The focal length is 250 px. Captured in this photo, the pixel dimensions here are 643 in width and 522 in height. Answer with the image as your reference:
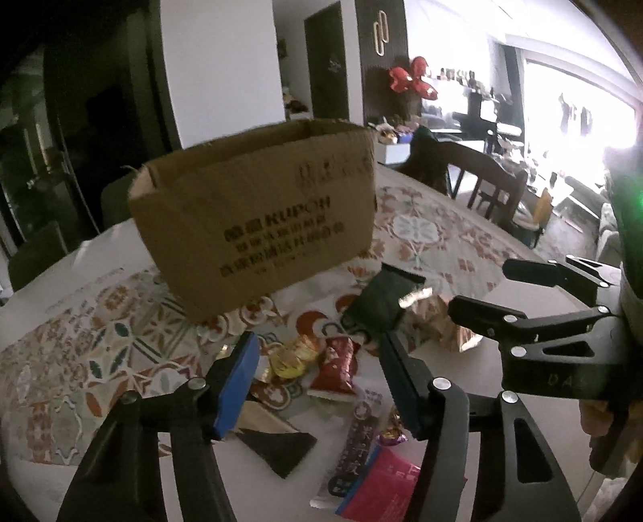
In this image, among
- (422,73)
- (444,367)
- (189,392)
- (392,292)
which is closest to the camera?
(189,392)

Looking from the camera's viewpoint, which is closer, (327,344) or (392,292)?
(327,344)

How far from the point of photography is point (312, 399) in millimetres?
176

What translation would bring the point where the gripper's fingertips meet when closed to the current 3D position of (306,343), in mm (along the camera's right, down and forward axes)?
(-10, 24, 68)

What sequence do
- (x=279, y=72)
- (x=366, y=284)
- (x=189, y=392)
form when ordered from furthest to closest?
1. (x=279, y=72)
2. (x=366, y=284)
3. (x=189, y=392)

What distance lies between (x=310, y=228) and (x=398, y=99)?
8.996 feet

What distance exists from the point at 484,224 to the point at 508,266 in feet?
0.73

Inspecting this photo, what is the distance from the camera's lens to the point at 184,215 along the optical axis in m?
0.16

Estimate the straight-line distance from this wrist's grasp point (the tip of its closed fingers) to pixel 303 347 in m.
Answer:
0.07

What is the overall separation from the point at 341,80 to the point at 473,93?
1935 millimetres

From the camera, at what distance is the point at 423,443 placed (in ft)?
0.45

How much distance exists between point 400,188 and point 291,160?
12.66 inches

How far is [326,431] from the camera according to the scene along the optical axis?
0.16 metres

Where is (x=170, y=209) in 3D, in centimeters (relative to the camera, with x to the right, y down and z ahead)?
(-10.9, -4.7, 15.5)

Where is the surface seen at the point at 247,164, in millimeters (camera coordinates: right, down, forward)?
(-53, -81, 166)

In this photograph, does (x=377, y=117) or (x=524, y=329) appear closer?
(x=524, y=329)

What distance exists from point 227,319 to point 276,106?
1.33 metres

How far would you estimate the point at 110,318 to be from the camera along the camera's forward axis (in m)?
0.25

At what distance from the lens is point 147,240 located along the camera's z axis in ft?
0.52

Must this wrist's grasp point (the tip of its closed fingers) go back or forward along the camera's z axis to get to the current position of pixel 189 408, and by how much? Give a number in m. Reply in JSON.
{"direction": "back", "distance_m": 0.070}

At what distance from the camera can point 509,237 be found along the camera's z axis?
30.4 cm

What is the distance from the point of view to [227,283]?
22.4 cm

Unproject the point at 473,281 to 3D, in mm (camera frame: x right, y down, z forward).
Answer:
(183, 10, 252)

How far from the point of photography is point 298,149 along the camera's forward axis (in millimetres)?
179

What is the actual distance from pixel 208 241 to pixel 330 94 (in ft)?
10.36

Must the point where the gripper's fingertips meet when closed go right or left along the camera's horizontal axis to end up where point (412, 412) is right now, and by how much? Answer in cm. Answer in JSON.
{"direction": "right", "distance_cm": 3.1}

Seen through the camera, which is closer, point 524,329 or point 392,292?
point 524,329
